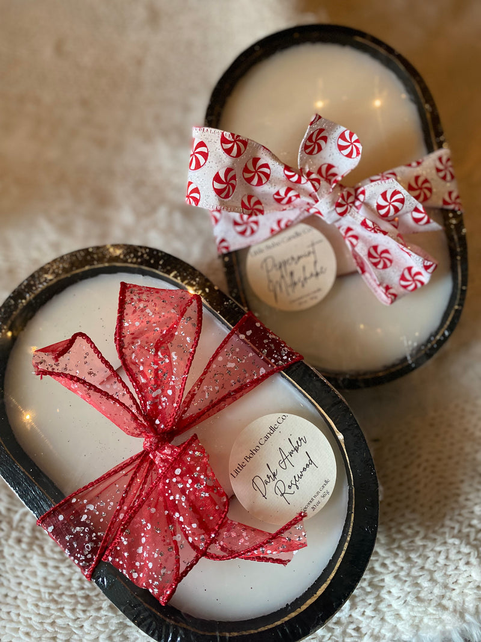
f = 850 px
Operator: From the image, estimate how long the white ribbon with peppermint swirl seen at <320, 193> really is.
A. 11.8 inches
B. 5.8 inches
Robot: B.
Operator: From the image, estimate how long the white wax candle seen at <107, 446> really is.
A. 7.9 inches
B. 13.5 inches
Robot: A.
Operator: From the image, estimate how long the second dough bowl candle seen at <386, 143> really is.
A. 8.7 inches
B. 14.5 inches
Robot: A.
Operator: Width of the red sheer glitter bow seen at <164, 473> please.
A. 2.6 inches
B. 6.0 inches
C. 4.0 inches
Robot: B.
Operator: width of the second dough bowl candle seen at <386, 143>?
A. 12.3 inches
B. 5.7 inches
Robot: B.
